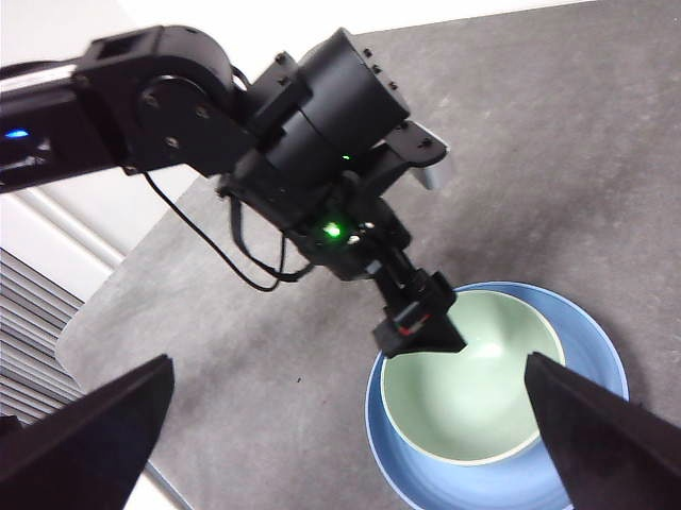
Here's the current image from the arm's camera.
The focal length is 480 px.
With sorted(objs, key=lambda o: -o.x), would the green bowl at (460, 406) appear before or after a detection at the image's centre column?
(1) before (2) after
-> 1
If the photo were flipped vertically, which side would the green bowl at (460, 406) be on, left or right?
(1) right (2) left
-> 1
